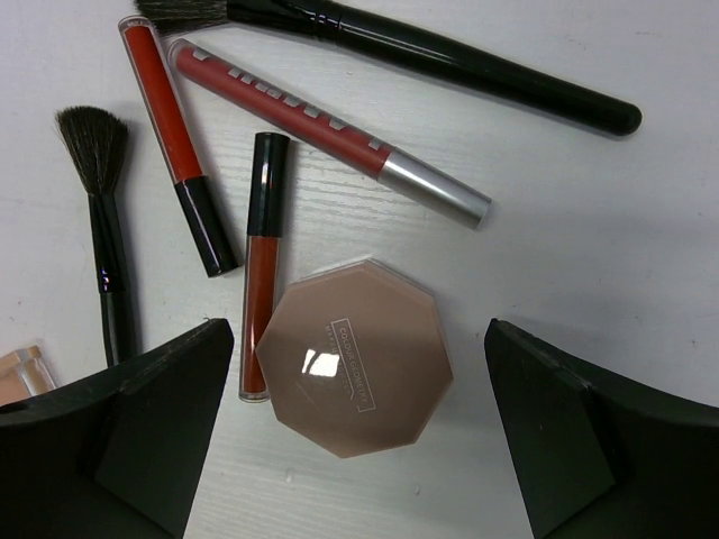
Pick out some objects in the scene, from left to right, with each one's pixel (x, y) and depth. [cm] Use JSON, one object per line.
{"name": "black makeup brush", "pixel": [96, 139], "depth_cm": 16.8}
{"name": "lip gloss tube", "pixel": [142, 44], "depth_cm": 16.7}
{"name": "lip gloss tube", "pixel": [265, 225], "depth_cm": 16.6}
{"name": "octagonal makeup compact", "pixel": [354, 361], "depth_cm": 14.7}
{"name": "lip gloss tube", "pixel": [392, 167], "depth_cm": 15.5}
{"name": "black makeup brush", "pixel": [427, 53], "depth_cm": 15.1}

